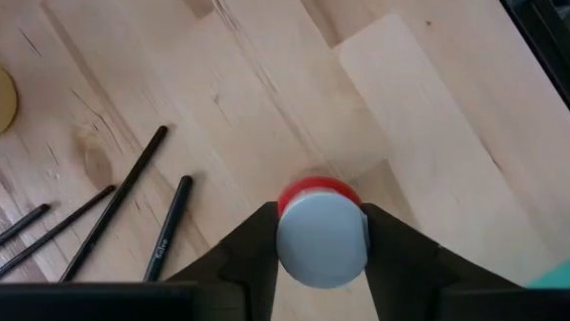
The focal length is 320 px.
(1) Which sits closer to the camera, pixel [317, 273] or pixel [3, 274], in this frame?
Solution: Pixel [317, 273]
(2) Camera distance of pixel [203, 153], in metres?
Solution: 0.192 m
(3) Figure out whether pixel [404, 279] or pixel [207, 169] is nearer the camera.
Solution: Pixel [404, 279]
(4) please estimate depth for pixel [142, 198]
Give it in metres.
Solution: 0.194 m
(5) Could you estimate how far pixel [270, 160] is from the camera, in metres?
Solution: 0.189 m
